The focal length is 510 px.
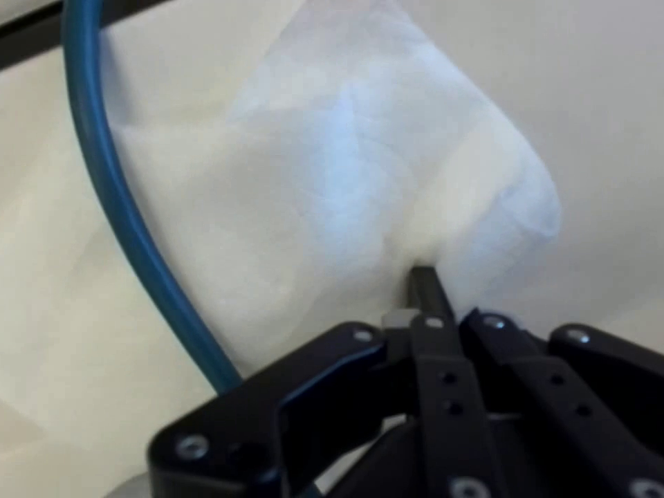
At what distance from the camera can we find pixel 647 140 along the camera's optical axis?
162 millimetres

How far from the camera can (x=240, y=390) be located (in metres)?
0.100

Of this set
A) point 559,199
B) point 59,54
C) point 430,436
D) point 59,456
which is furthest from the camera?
point 59,456

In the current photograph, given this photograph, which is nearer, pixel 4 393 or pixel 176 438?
pixel 176 438

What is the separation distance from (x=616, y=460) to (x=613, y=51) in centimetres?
12.8

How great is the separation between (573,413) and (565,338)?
0.035m

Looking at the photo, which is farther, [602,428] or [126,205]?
[126,205]

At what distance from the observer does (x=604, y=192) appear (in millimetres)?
167

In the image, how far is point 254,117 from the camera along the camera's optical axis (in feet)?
0.498

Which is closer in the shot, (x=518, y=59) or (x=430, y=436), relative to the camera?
(x=430, y=436)

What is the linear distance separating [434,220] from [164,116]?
3.47 inches

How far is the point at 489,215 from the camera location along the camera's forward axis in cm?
15.6

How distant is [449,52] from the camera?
151 mm

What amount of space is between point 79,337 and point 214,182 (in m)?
0.073

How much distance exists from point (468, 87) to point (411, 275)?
0.197ft

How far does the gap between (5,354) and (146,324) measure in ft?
0.161

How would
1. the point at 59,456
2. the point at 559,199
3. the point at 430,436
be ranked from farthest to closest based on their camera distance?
the point at 59,456
the point at 559,199
the point at 430,436

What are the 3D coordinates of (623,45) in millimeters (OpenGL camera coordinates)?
(88, 62, -152)

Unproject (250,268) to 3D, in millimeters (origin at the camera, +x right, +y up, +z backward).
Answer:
(-26, -6, -164)

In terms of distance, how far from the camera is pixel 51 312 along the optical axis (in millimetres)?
170

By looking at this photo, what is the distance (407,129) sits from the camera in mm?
154

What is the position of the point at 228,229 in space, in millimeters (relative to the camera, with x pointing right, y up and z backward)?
(-33, 6, -162)

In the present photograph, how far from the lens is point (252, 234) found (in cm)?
16.2
